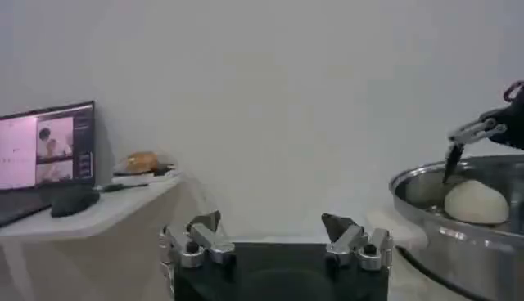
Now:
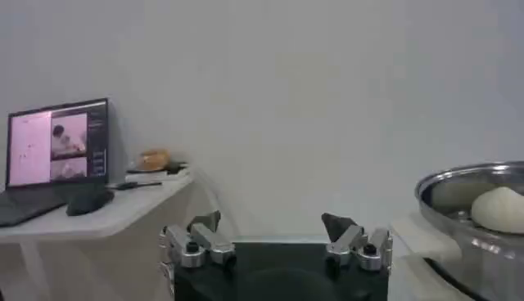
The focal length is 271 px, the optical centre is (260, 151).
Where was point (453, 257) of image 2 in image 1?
[420, 244]
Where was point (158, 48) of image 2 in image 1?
[145, 51]
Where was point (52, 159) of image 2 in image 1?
[38, 163]
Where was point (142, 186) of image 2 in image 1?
[128, 187]
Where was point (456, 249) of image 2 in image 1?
[423, 236]
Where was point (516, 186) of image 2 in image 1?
[483, 179]
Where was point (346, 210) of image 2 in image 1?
[331, 209]
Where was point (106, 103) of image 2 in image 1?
[92, 106]
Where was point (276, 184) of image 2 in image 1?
[263, 184]
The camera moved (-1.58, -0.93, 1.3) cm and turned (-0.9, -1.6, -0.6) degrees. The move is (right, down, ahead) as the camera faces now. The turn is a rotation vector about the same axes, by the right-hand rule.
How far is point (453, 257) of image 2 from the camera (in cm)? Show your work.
In image 1: (420, 244)
Lens distortion: small
With the camera's turn undone = (420, 244) rotated by (0.9, 1.6, 0.6) degrees = (429, 243)
Parallax in x = 429 - 453 = -24 px
Pixels from centre = 429 - 260 = 169 px
Depth = (focal length * move right - pixels from centre * move ahead) / parallax = (271 * (-1.58) - 169 * 1.3) / (-24) = (-428.18 - 219.7) / (-24) = -647.88 / (-24) = 27.0 cm
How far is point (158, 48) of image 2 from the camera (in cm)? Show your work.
In image 1: (145, 51)
Lens distortion: small
With the camera's turn undone = (145, 51) rotated by (0.9, 1.6, 0.6) degrees = (154, 46)
Parallax in x = 154 - 158 = -4 px, too small to triangulate
Estimated depth ≈ 76.2 cm
